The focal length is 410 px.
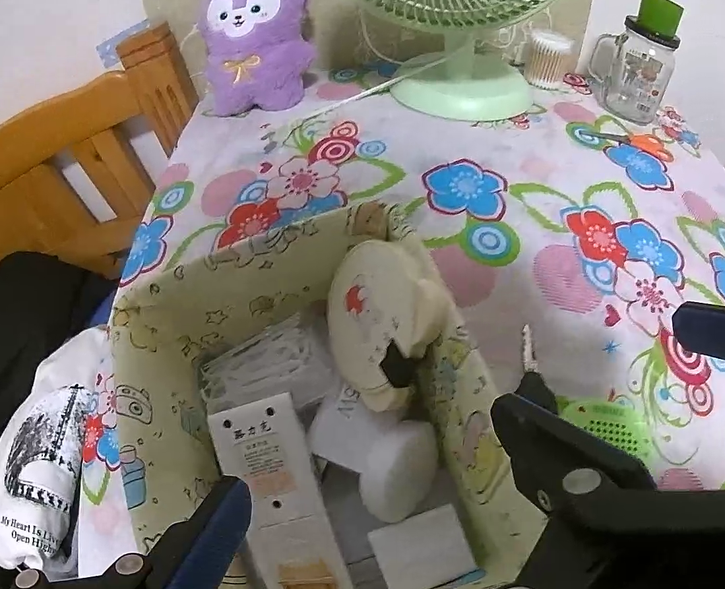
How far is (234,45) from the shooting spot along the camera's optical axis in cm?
39.0

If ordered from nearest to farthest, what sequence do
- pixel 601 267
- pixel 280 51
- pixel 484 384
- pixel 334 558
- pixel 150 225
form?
pixel 484 384 < pixel 334 558 < pixel 601 267 < pixel 150 225 < pixel 280 51

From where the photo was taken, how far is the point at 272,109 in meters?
0.460

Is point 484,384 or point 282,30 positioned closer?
point 484,384

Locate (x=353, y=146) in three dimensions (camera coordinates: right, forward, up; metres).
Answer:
(-0.012, 0.397, 0.153)

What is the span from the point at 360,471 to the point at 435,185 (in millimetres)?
256

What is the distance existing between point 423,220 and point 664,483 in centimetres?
26.9

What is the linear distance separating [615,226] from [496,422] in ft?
0.990

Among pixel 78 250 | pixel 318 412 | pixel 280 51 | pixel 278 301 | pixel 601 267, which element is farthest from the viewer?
pixel 78 250

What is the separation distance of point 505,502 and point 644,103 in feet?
1.671

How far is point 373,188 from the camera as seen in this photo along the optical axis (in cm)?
35.6

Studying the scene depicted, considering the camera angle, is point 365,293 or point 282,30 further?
point 282,30

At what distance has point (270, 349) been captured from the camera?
0.740ft

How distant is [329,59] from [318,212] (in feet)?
1.029

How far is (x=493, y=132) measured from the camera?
0.396m

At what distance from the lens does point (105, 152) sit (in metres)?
0.536

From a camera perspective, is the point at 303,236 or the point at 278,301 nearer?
the point at 303,236

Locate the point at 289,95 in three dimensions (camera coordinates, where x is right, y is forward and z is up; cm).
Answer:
(-9.1, 45.1, 24.6)

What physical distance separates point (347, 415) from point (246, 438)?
55 millimetres

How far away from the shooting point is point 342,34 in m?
0.477

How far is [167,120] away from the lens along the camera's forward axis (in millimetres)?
506

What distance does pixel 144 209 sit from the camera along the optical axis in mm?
654

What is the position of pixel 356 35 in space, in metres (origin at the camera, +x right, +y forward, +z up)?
(-0.017, 0.480, 0.362)
